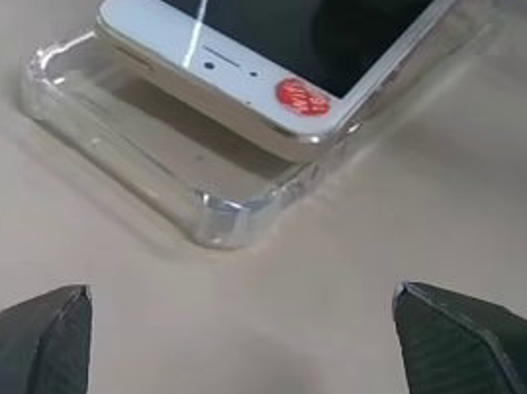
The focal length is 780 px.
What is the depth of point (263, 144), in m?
0.152
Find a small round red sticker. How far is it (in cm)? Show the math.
Location: (294, 93)
Edges: (277, 84), (324, 113)
Span in pixels = √((324 - 277)² + (113 - 84)²) = 55 px
Physical span ≈ 1.1 cm
Distance from the camera = focal length · physical span / span in pixels = 780 · 1.1 / 55 = 15.6 cm
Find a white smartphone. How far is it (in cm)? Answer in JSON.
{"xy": [228, 30], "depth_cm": 16.1}
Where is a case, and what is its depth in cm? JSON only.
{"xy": [210, 181], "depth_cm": 15.6}
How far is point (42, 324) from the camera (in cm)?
8.9
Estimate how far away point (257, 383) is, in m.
0.127
